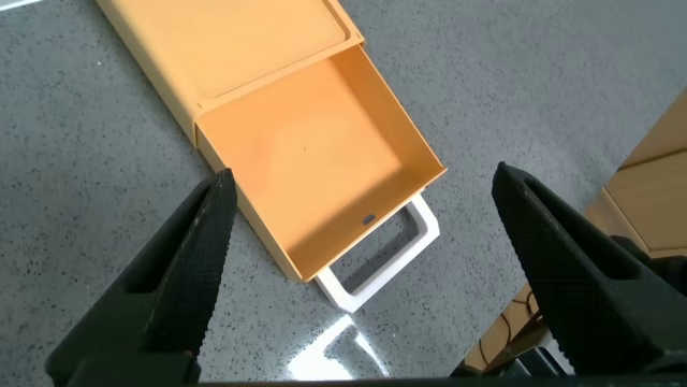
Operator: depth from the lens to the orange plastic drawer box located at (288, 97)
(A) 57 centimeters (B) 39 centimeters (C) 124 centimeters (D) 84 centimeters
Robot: B
